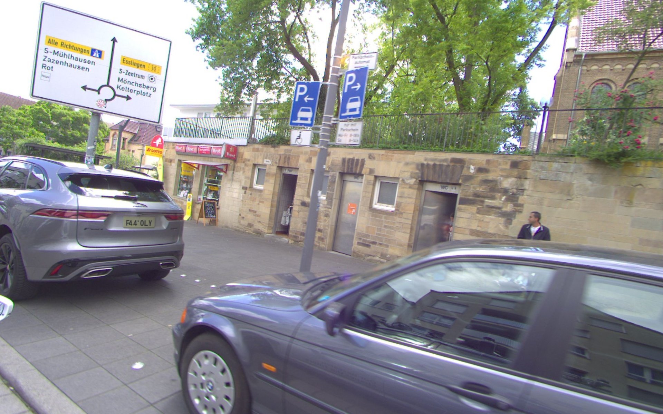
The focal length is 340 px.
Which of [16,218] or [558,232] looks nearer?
[16,218]

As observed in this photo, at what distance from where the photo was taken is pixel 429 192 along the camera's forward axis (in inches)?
347

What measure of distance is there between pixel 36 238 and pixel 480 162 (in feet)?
25.8

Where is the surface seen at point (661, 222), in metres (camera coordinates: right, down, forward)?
(5.71, 0.10, 5.93)

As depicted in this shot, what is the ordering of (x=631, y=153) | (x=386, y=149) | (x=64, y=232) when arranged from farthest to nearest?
(x=386, y=149), (x=631, y=153), (x=64, y=232)

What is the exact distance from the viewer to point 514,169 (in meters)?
7.37

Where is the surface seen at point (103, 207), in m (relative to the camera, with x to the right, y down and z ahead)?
(-2.60, -0.10, 3.86)

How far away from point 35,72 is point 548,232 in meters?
11.0

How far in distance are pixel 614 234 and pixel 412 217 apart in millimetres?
3996

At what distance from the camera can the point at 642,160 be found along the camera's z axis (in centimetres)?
604

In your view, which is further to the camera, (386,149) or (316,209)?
(316,209)

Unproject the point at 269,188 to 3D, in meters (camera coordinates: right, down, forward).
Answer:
(-2.25, -0.95, 12.12)

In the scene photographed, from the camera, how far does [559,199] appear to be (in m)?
6.82

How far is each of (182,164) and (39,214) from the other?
1334cm

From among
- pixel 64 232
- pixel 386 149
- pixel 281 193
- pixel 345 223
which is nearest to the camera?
pixel 64 232

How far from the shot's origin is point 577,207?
6626 millimetres

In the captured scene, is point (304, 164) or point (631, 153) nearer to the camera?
point (631, 153)

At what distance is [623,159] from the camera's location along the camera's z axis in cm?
623

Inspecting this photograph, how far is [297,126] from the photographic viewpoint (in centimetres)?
485

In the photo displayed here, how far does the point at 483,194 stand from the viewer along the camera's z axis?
771 centimetres

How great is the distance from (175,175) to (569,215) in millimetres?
15474

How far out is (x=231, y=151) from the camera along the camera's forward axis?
43.0 feet

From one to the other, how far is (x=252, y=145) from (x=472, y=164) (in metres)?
8.09
